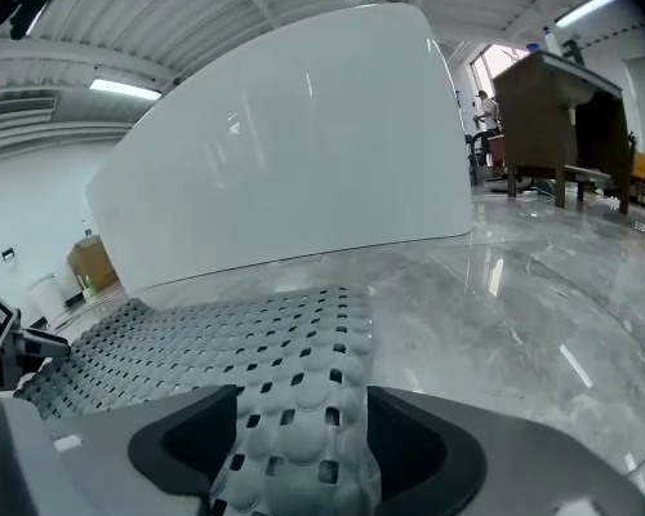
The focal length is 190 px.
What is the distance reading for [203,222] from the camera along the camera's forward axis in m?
0.47

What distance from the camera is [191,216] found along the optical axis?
47.0 centimetres

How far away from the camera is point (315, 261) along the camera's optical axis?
0.42m

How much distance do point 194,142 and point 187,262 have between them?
346mm

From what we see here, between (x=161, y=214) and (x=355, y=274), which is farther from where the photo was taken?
(x=161, y=214)

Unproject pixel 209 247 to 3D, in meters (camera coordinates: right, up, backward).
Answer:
(-0.311, 0.037, -0.493)

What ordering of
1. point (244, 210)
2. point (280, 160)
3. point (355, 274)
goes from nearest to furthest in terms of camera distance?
1. point (355, 274)
2. point (280, 160)
3. point (244, 210)

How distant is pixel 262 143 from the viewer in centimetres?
38.8

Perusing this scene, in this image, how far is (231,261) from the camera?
49.7 cm

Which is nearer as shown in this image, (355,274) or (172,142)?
(355,274)

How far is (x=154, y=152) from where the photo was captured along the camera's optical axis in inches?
16.51

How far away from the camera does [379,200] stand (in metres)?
0.40

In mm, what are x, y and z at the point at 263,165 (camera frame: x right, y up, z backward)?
(-123, 205, -403)

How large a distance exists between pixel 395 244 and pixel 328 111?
0.984 feet

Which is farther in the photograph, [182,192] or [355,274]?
[182,192]

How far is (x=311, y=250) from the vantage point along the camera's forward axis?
452mm

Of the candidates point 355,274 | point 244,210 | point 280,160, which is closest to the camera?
point 355,274

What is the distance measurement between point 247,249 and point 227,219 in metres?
0.09

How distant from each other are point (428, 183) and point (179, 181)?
598 millimetres

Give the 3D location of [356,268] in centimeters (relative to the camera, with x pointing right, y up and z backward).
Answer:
(6.0, -1.8, -33.9)

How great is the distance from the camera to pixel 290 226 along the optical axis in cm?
44.0

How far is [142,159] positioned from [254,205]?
0.42 metres

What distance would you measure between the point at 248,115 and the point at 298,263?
1.145ft
